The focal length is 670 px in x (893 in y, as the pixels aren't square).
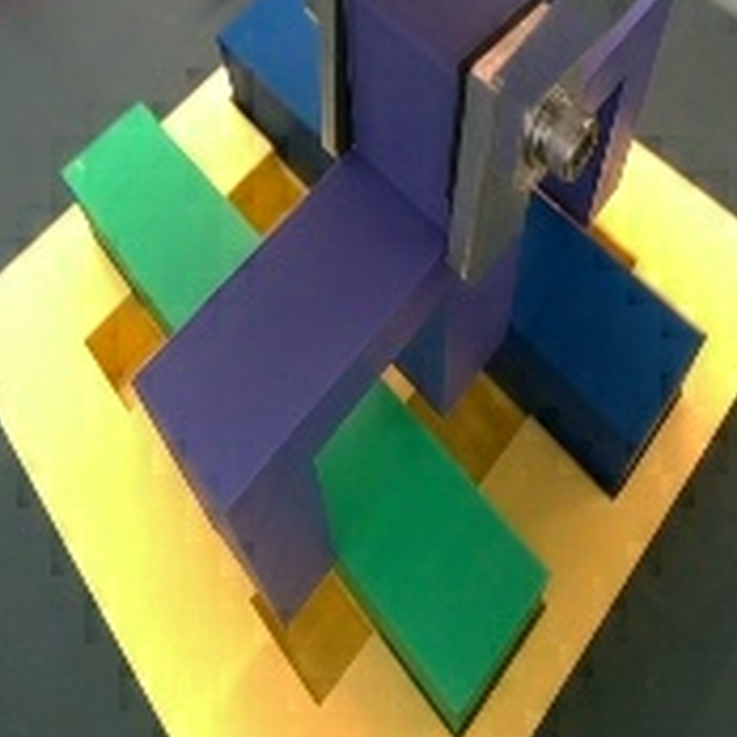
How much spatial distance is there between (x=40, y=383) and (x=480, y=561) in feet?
0.55

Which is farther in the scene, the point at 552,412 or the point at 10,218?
the point at 10,218

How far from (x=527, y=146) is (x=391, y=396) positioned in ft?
0.32

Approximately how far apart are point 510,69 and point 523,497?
0.416 feet

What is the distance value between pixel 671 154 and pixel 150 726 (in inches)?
11.72

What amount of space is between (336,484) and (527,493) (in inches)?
2.48

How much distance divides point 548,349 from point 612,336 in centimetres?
1.9

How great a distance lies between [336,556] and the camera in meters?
0.18

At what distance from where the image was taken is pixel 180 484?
0.742ft

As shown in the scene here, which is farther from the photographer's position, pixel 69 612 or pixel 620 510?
pixel 69 612

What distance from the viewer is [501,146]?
11.5 centimetres

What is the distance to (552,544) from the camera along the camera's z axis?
0.21 metres

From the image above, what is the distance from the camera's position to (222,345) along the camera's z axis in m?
0.13

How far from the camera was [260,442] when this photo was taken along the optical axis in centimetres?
12.6

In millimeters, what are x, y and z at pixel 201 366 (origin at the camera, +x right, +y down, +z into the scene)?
(-33, 0, 132)

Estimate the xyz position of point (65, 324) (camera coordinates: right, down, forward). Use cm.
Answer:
(-11.6, -1.3, 25.4)

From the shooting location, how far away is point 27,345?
0.829 ft

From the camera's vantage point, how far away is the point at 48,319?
0.841 feet

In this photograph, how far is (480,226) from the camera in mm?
128

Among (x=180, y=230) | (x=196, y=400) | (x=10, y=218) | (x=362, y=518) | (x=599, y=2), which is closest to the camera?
(x=599, y=2)

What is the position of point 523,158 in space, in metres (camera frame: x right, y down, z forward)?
(0.028, -0.028, 0.116)

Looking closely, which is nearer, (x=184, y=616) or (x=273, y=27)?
(x=184, y=616)

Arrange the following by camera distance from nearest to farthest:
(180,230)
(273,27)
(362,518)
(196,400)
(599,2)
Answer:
(599,2) < (196,400) < (362,518) < (180,230) < (273,27)
